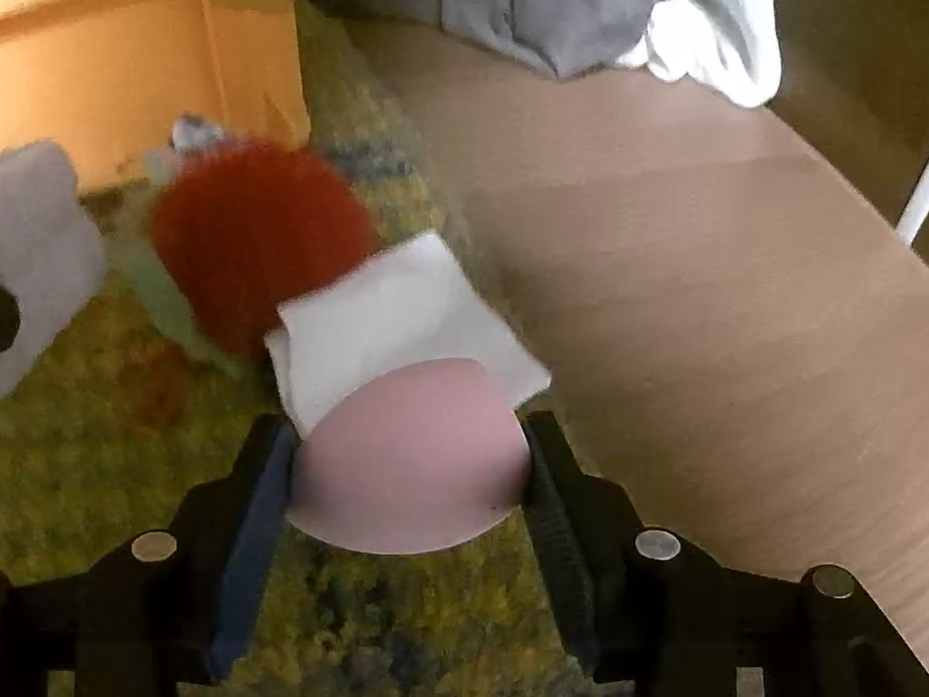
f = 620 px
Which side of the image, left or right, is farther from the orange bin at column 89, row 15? Right.
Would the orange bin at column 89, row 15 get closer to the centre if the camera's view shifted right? No.
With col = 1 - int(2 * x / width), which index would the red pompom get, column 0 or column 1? Column 1.
